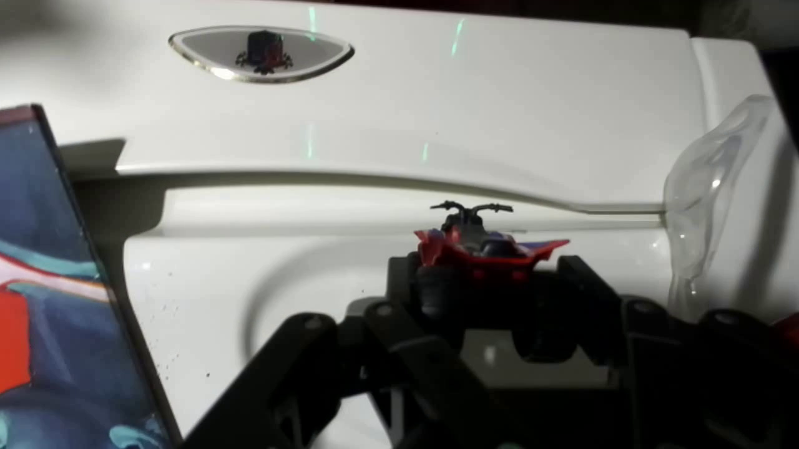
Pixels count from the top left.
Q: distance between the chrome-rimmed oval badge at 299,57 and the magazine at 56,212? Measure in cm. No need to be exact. Roughly 14 centimetres.
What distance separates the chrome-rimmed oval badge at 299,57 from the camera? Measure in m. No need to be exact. I'd say 0.25 metres.
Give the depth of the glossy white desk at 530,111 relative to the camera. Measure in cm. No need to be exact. About 26 centimetres.
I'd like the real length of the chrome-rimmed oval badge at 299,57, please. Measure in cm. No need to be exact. close to 9 centimetres
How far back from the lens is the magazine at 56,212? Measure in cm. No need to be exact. Depth: 19 centimetres.
